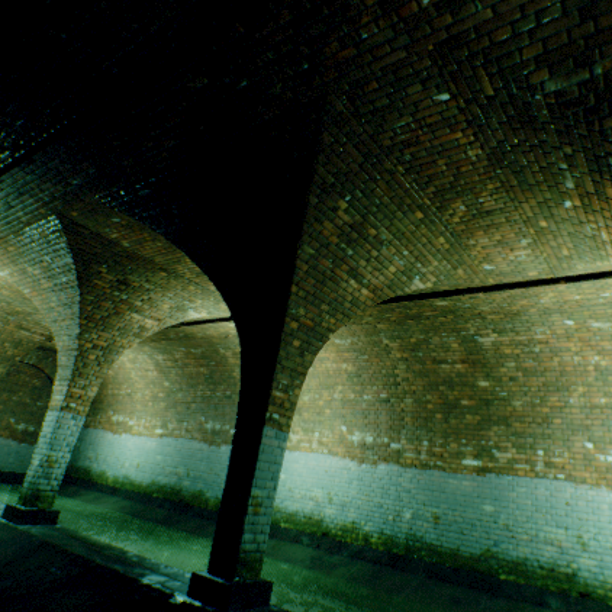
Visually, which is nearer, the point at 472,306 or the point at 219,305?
the point at 472,306

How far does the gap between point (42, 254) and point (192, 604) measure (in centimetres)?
613

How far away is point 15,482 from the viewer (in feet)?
55.9

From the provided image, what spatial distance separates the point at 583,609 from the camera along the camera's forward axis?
6.67m

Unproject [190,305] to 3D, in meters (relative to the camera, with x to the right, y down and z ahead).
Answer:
(-2.23, -0.03, 9.41)

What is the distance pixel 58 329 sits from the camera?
921 cm

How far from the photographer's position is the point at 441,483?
8774mm

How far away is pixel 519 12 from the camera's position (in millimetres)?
2914

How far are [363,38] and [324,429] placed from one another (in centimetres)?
906

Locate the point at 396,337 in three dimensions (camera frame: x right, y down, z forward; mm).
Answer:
(1850, 612, 9150)

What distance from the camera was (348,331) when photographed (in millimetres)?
9666

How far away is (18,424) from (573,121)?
1932cm

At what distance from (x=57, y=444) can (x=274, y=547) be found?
488 cm

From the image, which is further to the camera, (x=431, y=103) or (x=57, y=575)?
(x=57, y=575)

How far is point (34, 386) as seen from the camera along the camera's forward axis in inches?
702

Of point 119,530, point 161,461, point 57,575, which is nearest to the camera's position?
point 57,575

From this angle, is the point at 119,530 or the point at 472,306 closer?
the point at 472,306

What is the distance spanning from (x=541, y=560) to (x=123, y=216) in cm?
836

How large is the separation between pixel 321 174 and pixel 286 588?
7167mm

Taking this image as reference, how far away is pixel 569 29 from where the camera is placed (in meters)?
2.89

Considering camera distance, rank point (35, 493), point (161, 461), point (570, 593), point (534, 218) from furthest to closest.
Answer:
point (161, 461) > point (35, 493) > point (570, 593) > point (534, 218)

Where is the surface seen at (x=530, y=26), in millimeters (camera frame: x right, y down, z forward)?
(1508, -1871, 2961)

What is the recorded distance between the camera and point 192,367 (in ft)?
45.5
